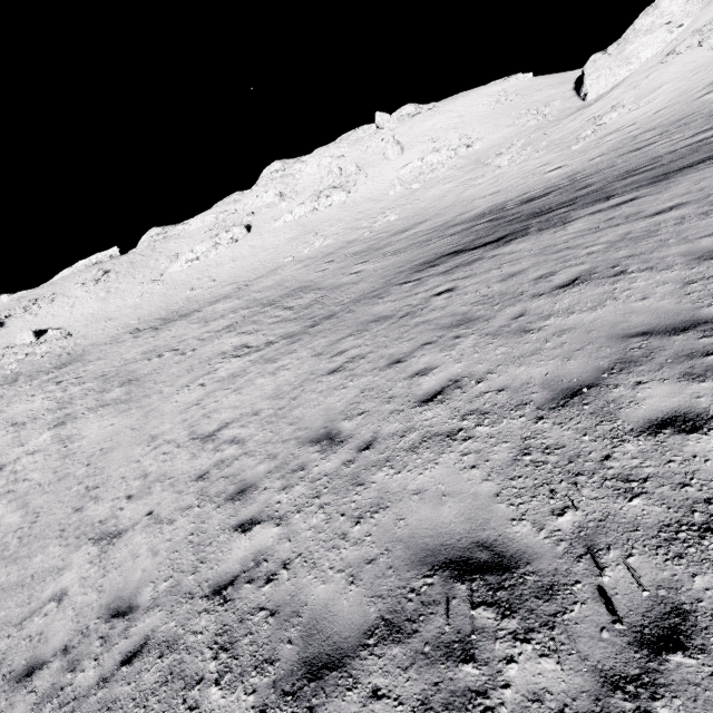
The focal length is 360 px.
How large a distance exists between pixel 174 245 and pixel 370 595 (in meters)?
63.9

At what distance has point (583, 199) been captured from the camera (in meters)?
15.0

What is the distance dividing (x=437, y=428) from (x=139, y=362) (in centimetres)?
2512

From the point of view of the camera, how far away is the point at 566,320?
631cm

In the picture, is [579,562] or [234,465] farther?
[234,465]

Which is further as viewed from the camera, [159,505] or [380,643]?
[159,505]

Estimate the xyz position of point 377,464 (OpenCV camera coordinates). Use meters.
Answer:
(0.32, 1.65, 5.47)

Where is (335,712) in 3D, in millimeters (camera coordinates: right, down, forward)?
(-168, 2908, 2912)

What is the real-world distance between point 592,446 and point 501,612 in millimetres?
1962

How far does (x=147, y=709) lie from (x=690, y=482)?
19.2 ft

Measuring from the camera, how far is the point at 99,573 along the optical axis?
726 cm

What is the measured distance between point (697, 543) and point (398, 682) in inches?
100

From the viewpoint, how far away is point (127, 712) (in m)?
3.98

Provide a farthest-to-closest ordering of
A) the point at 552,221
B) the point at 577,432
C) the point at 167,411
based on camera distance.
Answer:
the point at 167,411 > the point at 552,221 > the point at 577,432

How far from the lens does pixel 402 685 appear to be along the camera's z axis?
284 centimetres

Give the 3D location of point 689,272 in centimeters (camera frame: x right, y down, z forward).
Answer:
(545, -138, 584)

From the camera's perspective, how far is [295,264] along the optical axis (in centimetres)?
3744

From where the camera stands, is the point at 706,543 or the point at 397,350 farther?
the point at 397,350

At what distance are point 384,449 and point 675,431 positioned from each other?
3.53 m

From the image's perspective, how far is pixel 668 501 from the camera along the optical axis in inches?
118

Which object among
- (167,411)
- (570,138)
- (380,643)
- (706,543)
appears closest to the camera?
(706,543)

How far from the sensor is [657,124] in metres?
24.9

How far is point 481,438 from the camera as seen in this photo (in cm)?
477
